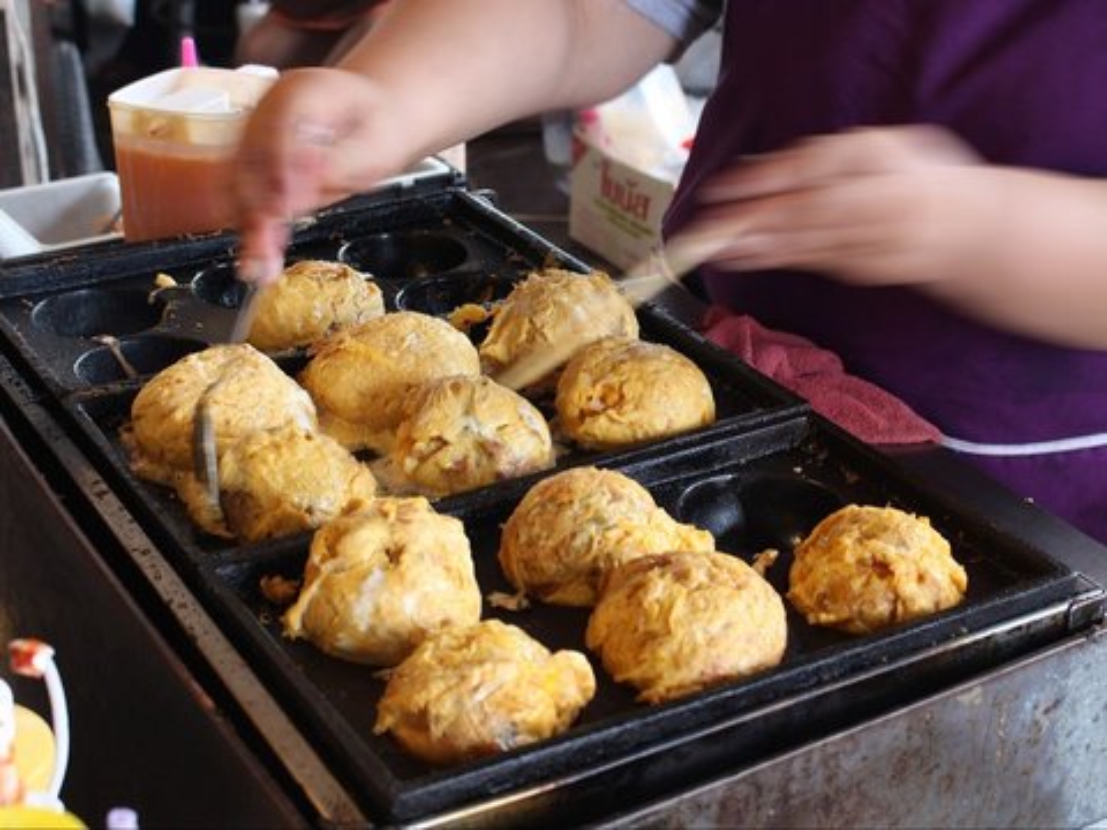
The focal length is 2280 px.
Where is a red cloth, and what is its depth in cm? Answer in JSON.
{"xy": [819, 381], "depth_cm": 102.3}
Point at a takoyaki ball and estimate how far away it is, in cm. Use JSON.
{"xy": [483, 692], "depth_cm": 78.0}
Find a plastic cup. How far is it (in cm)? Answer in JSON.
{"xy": [181, 146], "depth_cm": 119.8}
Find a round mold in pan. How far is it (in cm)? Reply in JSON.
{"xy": [757, 510], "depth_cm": 93.7}
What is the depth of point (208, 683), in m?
0.812
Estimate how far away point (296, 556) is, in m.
0.860
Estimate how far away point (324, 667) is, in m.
0.827
